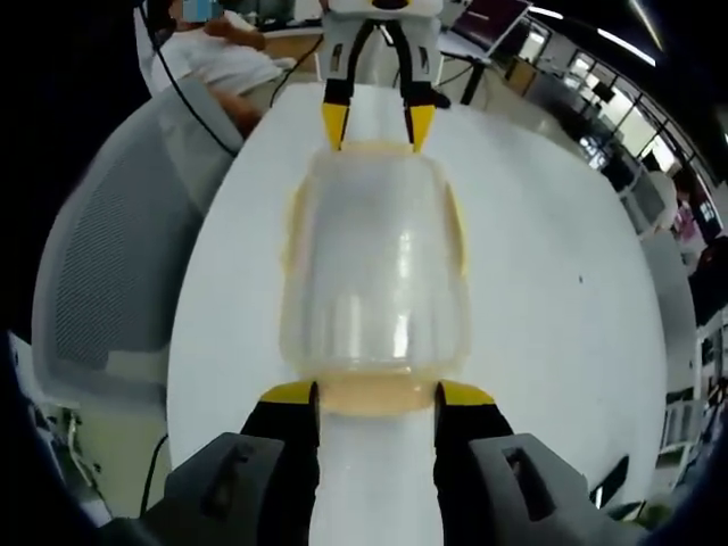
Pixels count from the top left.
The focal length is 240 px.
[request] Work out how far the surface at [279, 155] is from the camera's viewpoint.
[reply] 12.3 inches
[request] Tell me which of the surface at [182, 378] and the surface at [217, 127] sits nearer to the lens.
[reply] The surface at [182, 378]
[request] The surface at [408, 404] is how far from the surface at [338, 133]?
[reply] 8.0 inches
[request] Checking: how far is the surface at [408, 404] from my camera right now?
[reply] 4.6 inches
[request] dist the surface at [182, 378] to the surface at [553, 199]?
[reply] 25.8 inches
